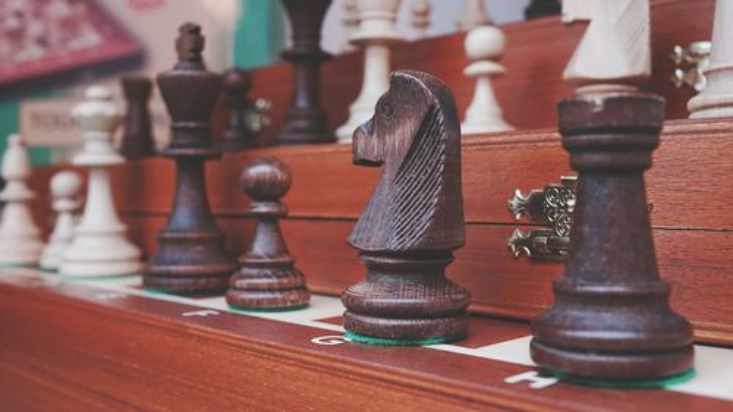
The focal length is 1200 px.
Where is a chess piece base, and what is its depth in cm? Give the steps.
Pixel: (406, 301)
Endpoints: (342, 299), (468, 304)
Span in the image = √((468 − 342)² + (304 − 299)²) = 126 px
Physical span ≈ 3.0 cm
Distance = focal length × physical span / span in the image = 1200 × 3.0 / 126 = 28.6 cm
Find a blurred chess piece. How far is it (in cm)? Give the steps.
Pixel: (98, 207)
Endpoints: (96, 87), (101, 274)
Span in the image = √((101 − 96)² + (274 − 87)²) = 187 px
Physical span ≈ 6.9 cm
Distance = focal length × physical span / span in the image = 1200 × 6.9 / 187 = 44.3 cm
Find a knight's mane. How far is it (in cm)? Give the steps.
Pixel: (417, 185)
Endpoints: (400, 248), (436, 103)
Span in the image = √((436 − 400)² + (248 − 103)²) = 149 px
Physical span ≈ 3.6 cm
Distance = focal length × physical span / span in the image = 1200 × 3.6 / 149 = 29.0 cm
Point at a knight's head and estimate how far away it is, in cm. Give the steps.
Pixel: (402, 116)
Endpoints: (354, 159), (441, 82)
Span in the image = √((441 − 354)² + (159 − 82)²) = 116 px
Physical span ≈ 2.8 cm
Distance = focal length × physical span / span in the image = 1200 × 2.8 / 116 = 29.0 cm
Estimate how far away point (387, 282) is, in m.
0.292
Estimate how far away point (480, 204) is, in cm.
33.7
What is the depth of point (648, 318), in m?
0.250
